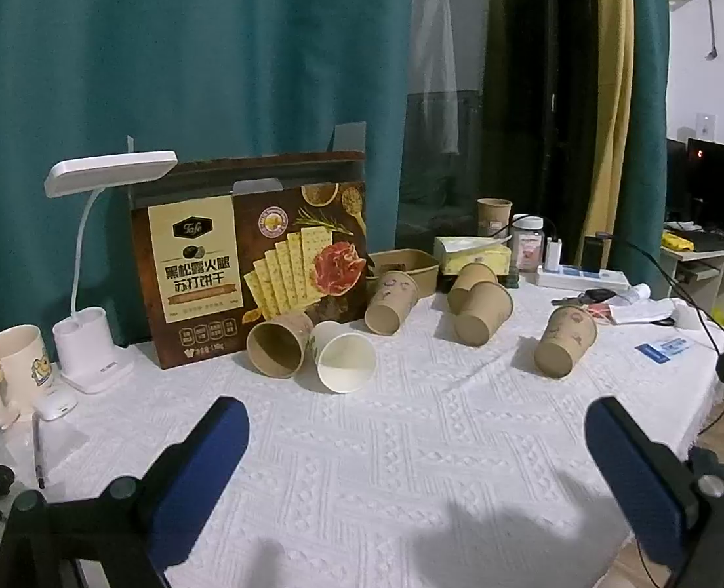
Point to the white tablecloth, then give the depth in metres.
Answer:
[394,466], 0.351 metres

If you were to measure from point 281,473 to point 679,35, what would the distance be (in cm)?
260.3

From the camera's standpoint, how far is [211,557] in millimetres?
248

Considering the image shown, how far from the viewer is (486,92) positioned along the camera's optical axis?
4.247 ft

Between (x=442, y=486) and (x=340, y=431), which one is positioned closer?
(x=442, y=486)

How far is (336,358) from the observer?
0.456m

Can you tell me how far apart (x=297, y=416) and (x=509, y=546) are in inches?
10.05

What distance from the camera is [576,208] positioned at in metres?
1.127

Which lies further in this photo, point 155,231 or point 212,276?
point 212,276

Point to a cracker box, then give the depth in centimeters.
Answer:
(253,256), 52.1 centimeters

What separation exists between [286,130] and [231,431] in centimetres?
61.4

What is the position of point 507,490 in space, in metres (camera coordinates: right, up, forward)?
(0.124, -0.176, 0.310)

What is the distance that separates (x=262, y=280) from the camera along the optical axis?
537 millimetres

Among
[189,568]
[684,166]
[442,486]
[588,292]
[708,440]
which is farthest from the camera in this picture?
[684,166]

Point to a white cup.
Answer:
(345,356)

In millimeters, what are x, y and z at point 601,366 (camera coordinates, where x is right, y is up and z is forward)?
(321, -101, 471)

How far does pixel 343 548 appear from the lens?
0.266 meters

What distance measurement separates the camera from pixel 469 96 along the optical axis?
1354 mm

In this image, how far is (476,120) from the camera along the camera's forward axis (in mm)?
1353

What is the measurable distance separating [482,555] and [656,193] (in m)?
1.184
